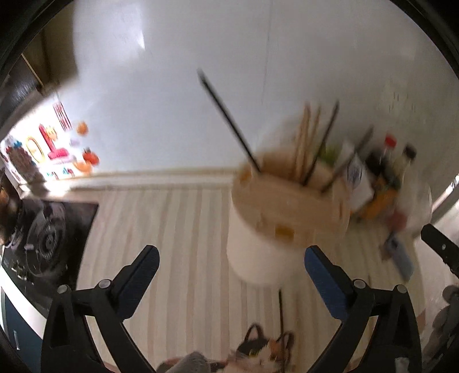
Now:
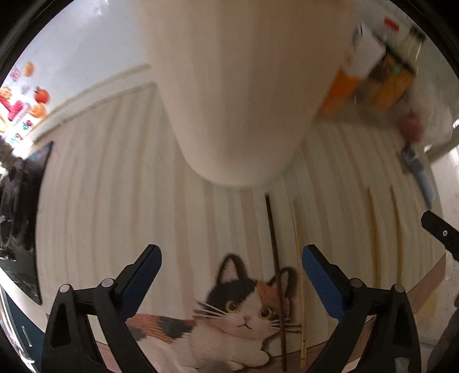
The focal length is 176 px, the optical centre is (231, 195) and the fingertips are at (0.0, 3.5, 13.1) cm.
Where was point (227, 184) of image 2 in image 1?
[257, 285]
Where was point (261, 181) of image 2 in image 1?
[278, 283]
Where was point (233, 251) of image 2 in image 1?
[257, 322]
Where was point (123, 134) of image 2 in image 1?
[177, 230]
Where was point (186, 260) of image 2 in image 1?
[226, 326]
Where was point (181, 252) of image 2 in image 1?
[223, 321]
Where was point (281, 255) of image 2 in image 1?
[285, 325]
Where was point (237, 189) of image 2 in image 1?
[262, 287]
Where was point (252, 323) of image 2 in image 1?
[264, 363]
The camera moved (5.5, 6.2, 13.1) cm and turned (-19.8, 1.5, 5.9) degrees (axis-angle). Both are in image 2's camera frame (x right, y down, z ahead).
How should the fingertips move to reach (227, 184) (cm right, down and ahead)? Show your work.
Match in image 1: (257, 285)
Lens distortion: too large to triangulate
Depth ≈ 20.4 cm
Right of the camera = (x − centre x) × depth / focal length = (227 − 231) × 20.4 / 176 = -0.5 cm
Down from the camera = (y − centre y) × depth / focal length = (184 − 195) × 20.4 / 176 = -1.3 cm
From the fingertips = (right, down, depth) − fingertips = (-0.5, -1.3, 20.4) − (0.0, 3.5, 13.1) = (-0.5, -4.8, 7.3) cm
Between the fingers? no
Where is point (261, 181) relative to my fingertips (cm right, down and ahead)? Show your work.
Match in image 1: (278, 283)
Lens distortion: too large to triangulate
Depth ≈ 20.4 cm
Right of the camera = (x − centre x) × depth / focal length = (261 − 231) × 20.4 / 176 = 3.5 cm
Down from the camera = (y − centre y) × depth / focal length = (181 − 195) × 20.4 / 176 = -1.6 cm
From the fingertips = (right, down, depth) − fingertips = (3.5, -1.6, 20.4) − (0.0, 3.5, 13.1) = (3.5, -5.1, 7.3) cm
Between the fingers? no
